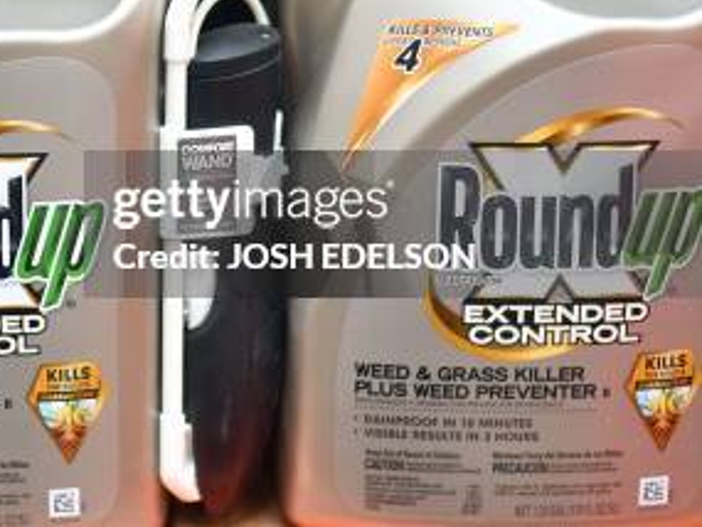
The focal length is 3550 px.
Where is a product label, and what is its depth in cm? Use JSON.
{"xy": [412, 65], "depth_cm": 152.3}
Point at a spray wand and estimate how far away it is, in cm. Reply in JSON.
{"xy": [178, 52], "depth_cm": 151.9}
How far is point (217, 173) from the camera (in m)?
1.548
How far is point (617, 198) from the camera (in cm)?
153.7
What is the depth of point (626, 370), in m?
1.559
